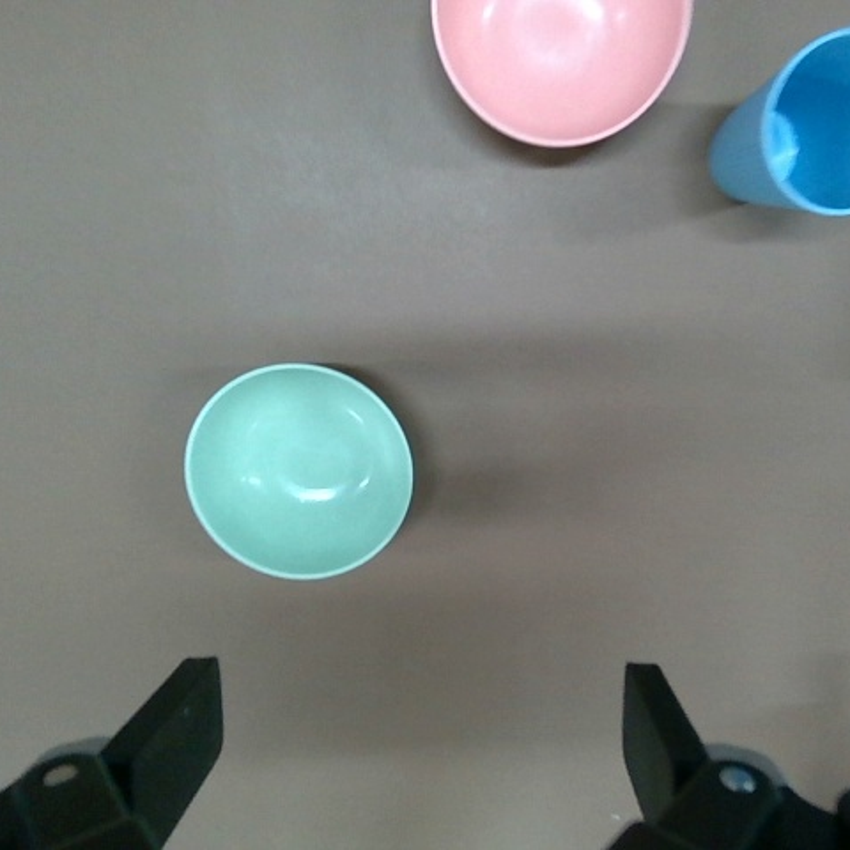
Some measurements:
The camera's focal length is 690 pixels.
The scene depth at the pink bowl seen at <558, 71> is three hundred ninety-nine millimetres.
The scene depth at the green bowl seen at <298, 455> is four hundred fifty-four millimetres.
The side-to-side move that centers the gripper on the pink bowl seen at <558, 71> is sixty-three millimetres to the right.
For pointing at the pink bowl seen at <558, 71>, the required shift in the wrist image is up.
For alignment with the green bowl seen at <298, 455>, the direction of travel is left.
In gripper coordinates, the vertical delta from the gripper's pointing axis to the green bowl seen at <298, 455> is seven millimetres up.
